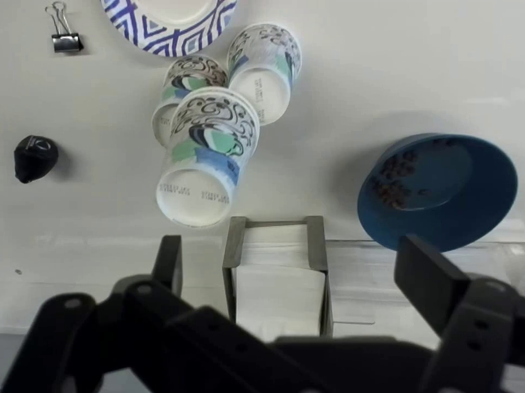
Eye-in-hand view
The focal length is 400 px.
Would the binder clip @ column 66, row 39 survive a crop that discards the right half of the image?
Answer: yes
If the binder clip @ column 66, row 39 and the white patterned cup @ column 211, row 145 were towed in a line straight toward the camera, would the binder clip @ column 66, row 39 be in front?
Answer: no
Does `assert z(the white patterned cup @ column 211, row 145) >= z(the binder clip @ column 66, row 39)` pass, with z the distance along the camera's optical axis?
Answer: no
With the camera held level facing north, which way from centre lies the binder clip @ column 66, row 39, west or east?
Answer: west
